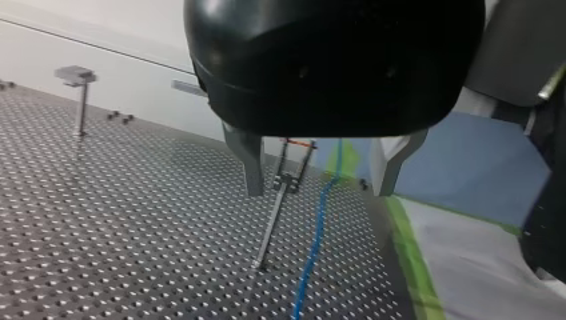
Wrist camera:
- Does point 191,164 appear deeper in the image than the clip post at 272,222?
- Yep.
- For point 15,206 and point 70,176, whose distance to the camera is larger? Reply in plain English.
- point 70,176
- Compute the depth of point 551,115 in camera coordinates. Reply in plain English.
- Looks like 118.1 centimeters.
- the depth at point 214,218? Reply in plain English.
- Close to 56.3 centimeters.
- Please tell me the depth of point 16,264 as seen from the camera. Reply in plain English.
- Looks like 38.4 centimeters.
- Estimate the distance between the camera and point 12,299. Reply in plain English.
- About 34.7 centimeters.
- Please compute the straight-line distance between the clip post at 272,222 and point 16,264. Reply in plain English.
- Best guess: 25.5 centimeters.
